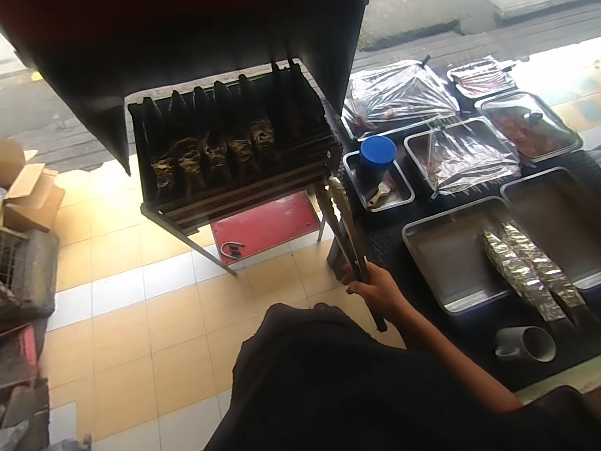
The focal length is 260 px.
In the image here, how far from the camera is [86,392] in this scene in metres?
1.272

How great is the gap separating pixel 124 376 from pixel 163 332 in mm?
253

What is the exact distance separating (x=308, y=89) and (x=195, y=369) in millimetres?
1406

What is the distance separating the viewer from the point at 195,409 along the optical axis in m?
1.246

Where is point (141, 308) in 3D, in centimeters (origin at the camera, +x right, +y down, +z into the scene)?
(-90.1, 46.8, 145.3)

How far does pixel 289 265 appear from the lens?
157.3cm

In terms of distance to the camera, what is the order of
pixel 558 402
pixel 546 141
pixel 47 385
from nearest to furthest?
pixel 558 402
pixel 546 141
pixel 47 385

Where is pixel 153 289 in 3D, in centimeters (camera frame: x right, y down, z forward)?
(-86.3, 37.9, 150.8)

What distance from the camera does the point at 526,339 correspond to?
26.32 inches

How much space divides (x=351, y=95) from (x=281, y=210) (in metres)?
0.707

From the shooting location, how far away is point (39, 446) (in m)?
1.117

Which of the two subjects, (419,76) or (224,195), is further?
(419,76)

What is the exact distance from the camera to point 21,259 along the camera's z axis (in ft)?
4.581

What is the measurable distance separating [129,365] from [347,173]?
4.796ft

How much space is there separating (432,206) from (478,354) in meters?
0.455

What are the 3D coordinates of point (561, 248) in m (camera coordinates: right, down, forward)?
(1.076, 0.095, 1.055)

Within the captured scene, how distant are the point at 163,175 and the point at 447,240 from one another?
94.3 centimetres

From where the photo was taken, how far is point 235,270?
156.0cm

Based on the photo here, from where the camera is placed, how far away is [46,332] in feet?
4.518

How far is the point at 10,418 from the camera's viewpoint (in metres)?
1.145

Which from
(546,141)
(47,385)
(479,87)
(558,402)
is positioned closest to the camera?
(558,402)

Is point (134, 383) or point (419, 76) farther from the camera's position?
point (134, 383)

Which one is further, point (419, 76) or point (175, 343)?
point (175, 343)
